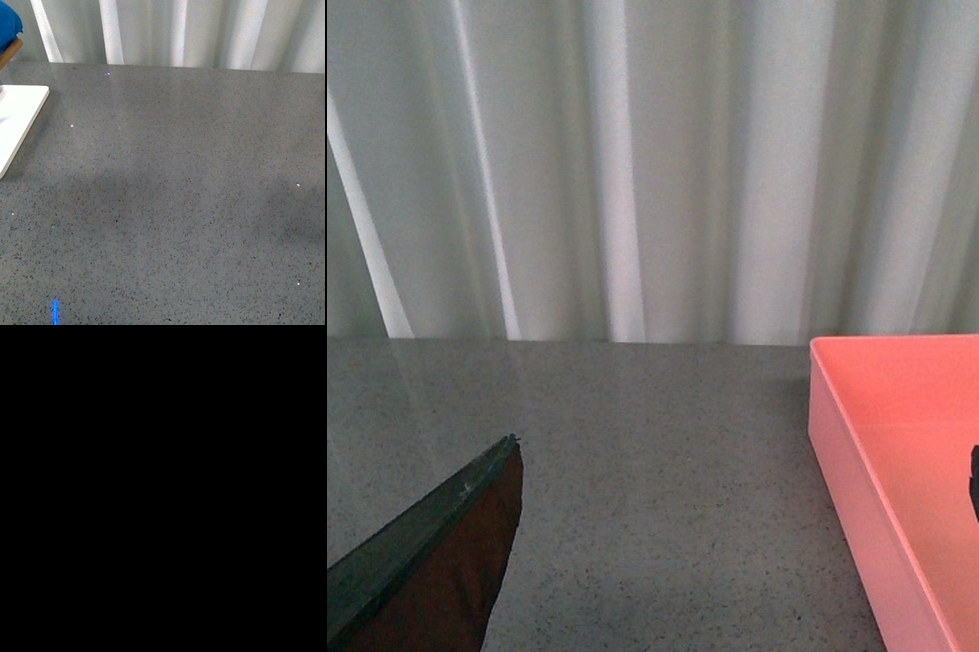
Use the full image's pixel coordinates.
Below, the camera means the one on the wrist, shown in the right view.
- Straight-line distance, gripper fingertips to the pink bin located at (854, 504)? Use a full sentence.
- The straight-line distance between the gripper tips and the pink bin located at (854, 504) is 331 millimetres.
